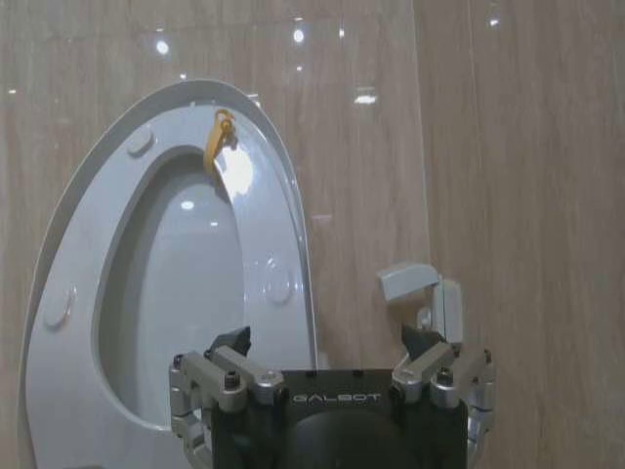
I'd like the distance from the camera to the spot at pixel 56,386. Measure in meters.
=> 0.385 m.
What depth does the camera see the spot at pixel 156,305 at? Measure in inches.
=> 17.9 in.
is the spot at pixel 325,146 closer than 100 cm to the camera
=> Yep.
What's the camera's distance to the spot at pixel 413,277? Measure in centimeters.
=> 64.3 cm.
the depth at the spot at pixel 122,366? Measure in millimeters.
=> 431 mm.
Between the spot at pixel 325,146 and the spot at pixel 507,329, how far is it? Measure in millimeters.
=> 459 mm.
